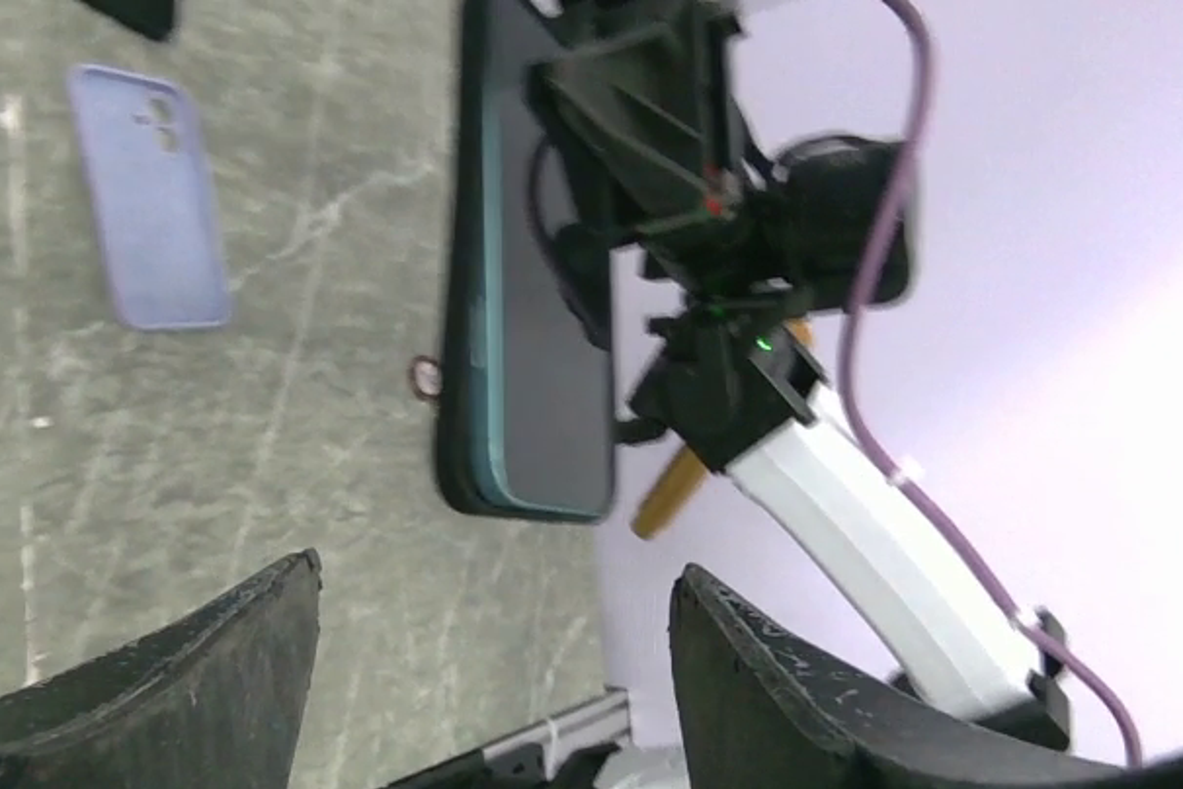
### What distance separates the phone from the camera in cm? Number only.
23.4

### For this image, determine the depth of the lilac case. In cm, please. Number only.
50.4

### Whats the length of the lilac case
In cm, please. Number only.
15.5

